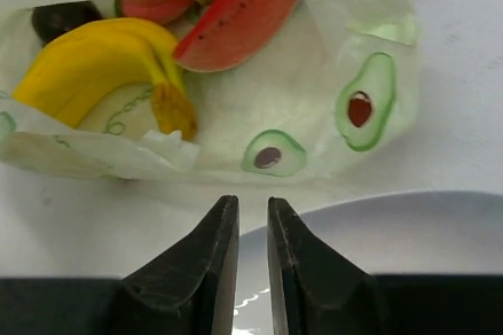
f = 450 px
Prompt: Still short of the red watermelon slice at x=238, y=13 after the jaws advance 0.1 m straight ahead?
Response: yes

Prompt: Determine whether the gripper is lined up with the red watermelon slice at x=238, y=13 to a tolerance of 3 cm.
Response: no

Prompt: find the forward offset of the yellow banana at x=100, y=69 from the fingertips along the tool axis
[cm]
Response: 20.4

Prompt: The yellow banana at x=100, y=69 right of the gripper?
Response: no

